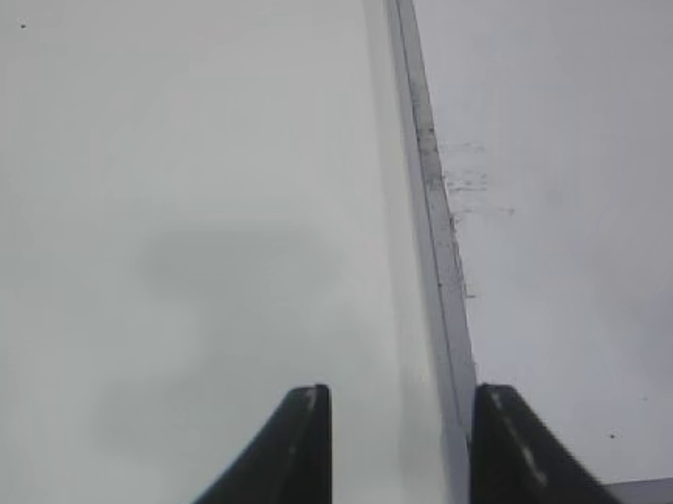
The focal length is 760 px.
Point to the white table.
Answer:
(126, 203)

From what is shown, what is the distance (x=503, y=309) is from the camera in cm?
35.6

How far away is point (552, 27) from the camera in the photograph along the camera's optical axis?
19.06 inches

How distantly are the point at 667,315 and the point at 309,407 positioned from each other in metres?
0.282

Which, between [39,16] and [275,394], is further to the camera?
[39,16]

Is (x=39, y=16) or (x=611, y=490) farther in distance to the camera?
(x=39, y=16)

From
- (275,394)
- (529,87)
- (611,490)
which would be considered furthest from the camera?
(529,87)

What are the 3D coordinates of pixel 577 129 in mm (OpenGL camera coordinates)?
(137, 69, -424)

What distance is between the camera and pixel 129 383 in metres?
0.357

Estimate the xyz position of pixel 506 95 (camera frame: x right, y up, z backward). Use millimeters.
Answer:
(101, 94, -449)

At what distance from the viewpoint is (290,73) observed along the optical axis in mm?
487

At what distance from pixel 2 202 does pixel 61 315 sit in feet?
0.312

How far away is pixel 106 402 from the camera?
353 millimetres

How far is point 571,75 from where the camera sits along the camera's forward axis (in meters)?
0.453

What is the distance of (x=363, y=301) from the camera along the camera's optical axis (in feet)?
1.213

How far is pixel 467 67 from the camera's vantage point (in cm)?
46.9

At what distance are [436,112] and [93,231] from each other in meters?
0.203

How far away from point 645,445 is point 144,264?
25.4cm
